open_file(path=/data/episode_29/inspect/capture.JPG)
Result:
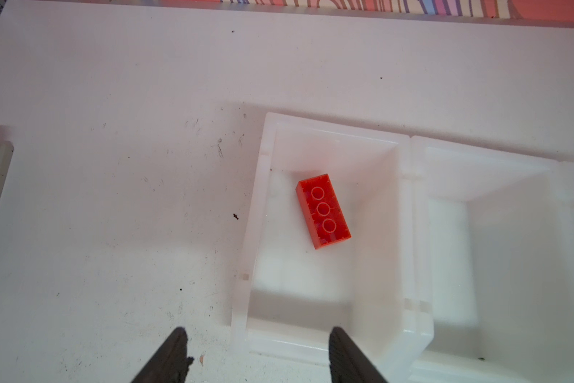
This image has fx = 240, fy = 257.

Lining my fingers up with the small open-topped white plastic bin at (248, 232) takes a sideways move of 0.2 inches to the left.
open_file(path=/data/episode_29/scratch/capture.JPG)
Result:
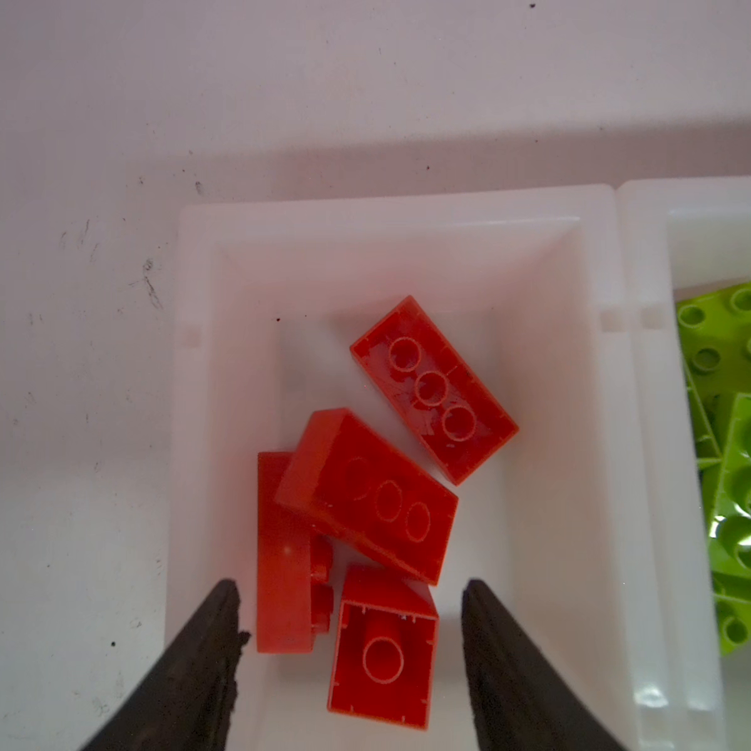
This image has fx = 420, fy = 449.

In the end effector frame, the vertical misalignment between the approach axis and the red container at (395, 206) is 2.9 inches up.
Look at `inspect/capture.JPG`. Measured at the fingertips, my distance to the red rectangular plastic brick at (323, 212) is 6.5 inches.
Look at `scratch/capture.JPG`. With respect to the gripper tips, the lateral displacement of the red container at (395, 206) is 0.5 inches to the right.
